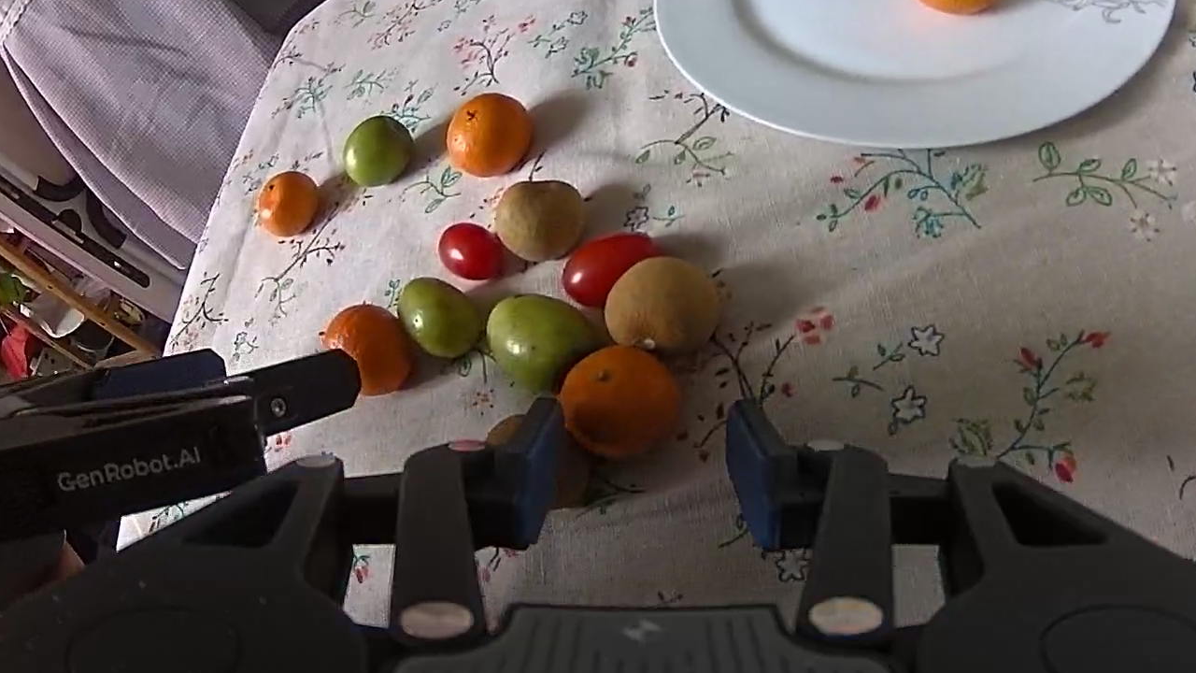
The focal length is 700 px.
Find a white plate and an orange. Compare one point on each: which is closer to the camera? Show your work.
White plate: pixel (837, 35), depth ≈ 23.0 cm
Orange: pixel (619, 400), depth ≈ 16.8 cm
Comparison: 16.8 < 23.0
Closer to the camera: orange
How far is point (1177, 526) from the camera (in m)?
0.111
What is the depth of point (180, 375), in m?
0.204
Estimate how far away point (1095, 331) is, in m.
0.146
